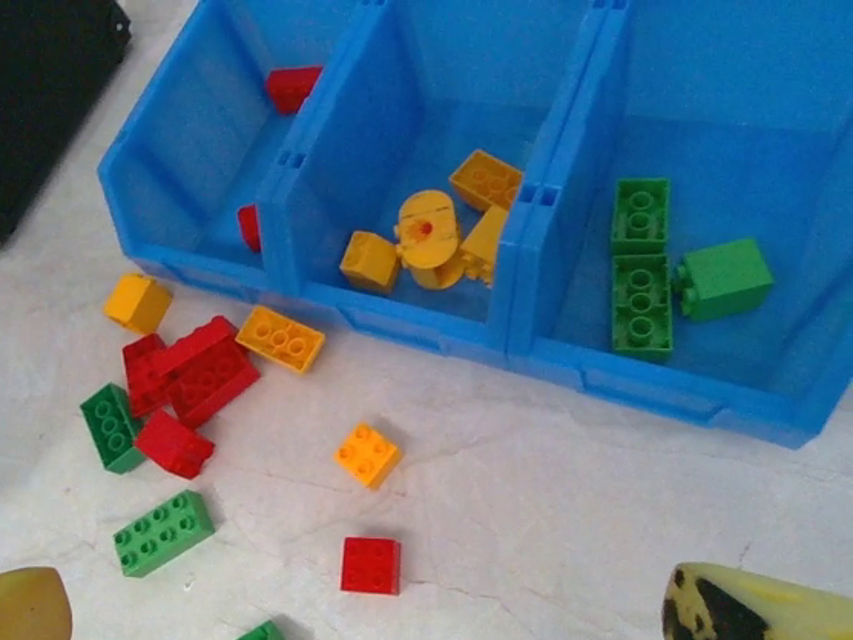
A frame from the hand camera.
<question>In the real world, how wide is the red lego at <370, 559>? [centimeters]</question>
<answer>3.4 centimeters.</answer>
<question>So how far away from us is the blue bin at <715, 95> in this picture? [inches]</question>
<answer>15.5 inches.</answer>
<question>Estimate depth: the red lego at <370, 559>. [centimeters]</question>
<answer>35.8 centimeters.</answer>
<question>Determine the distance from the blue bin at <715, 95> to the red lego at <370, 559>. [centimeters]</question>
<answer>37.3 centimeters.</answer>
